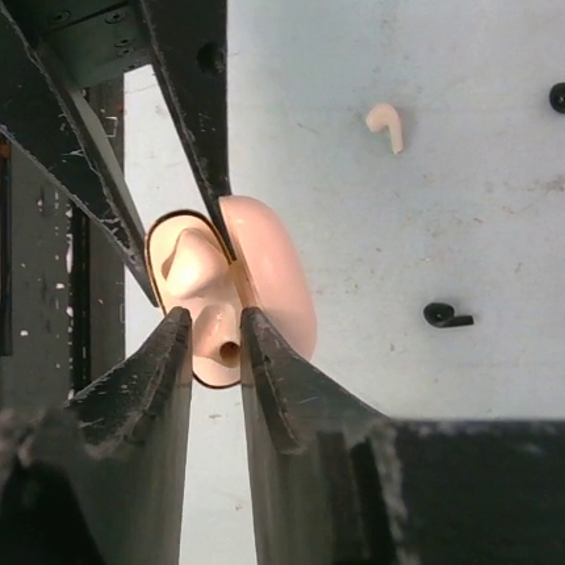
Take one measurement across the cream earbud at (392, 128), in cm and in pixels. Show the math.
Physical span ≈ 2.8 cm
Opposite edges: (372, 108), (404, 141)
Span in the image = √((404 − 372)² + (141 − 108)²) = 46 px
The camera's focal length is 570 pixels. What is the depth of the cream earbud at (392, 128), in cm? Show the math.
Depth = focal length × physical span / span in the image = 570 × 2.8 / 46 = 34.7 cm
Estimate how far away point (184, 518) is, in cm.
35.8
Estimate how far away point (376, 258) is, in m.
0.349
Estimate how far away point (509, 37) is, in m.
0.344
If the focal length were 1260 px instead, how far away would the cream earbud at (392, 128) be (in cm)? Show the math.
Depth = focal length × physical span / span in the image = 1260 × 2.8 / 46 = 76.7 cm
